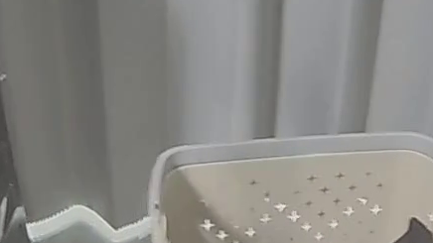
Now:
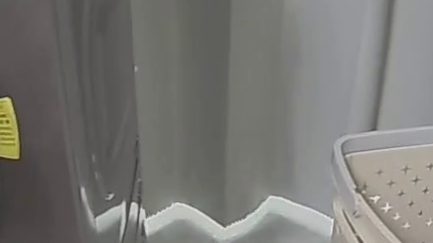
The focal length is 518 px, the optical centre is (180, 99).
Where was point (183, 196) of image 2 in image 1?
[81, 199]
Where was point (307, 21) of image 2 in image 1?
[190, 27]
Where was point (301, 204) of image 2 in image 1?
hidden
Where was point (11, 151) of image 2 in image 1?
out of view
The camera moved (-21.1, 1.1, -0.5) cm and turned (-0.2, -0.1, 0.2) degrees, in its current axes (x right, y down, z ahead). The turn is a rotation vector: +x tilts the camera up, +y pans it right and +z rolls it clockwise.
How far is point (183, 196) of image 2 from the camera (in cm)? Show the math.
In image 1: (81, 199)
Lens distortion: small
With the camera's turn undone = (81, 199) rotated by (0.2, 0.1, -0.2) degrees = (82, 197)
Shift in x = 82 - 183 = -101 px
Pixels from centre = 82 - 180 = -98 px
Depth = (focal length * move right - pixels from centre * move ahead) / shift = (518 * (-21.1) - (-98) * (-0.5)) / (-101) = (-10929.8 - 49) / (-101) = -10978.8 / (-101) = 108.7 cm
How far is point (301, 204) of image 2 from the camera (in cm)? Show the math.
In image 1: hidden, so can't triangulate
Depth ≈ 106.0 cm
